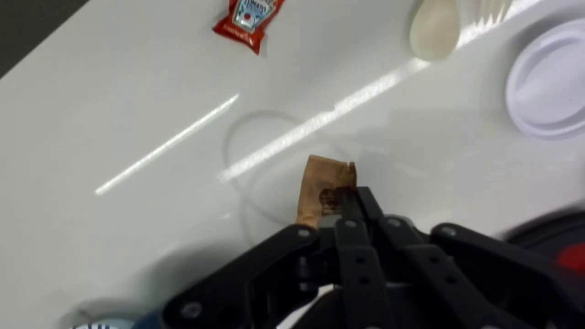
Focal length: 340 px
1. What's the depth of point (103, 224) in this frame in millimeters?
338
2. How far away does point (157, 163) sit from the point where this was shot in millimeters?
313
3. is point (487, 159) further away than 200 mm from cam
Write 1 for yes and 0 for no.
1
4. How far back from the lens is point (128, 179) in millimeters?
320
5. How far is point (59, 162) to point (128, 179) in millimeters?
68
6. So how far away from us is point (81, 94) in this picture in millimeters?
300
